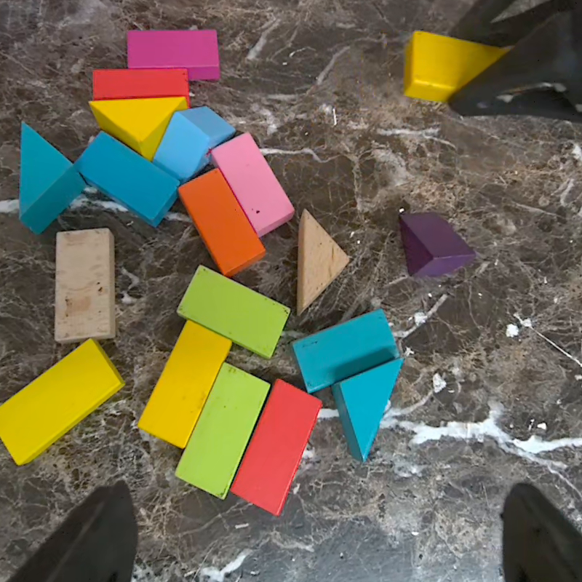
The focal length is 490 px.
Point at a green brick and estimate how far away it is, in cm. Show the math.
Pixel: (238, 393)
Endpoints: (198, 419), (248, 441)
Size in pixels = sqrt((248 - 198)^2 + (441 - 419)^2) = 55 px
Actual size: about 3.0 cm
Distance = focal length * actual size / size in pixels = 490 * 3.0 / 55 = 26.7 cm
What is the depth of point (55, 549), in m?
0.075
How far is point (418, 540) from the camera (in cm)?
28.0
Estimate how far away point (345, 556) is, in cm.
27.2
